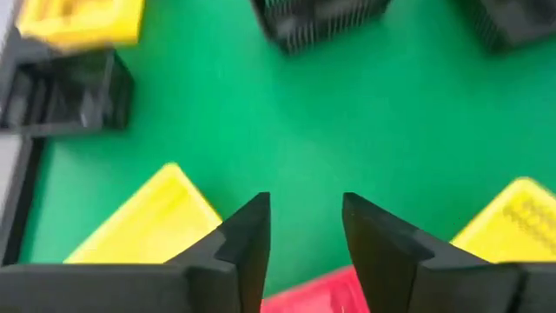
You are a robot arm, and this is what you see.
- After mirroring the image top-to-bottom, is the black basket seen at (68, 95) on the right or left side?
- Left
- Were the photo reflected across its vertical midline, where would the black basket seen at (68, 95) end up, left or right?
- Right
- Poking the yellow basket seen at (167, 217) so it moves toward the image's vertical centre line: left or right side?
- Left
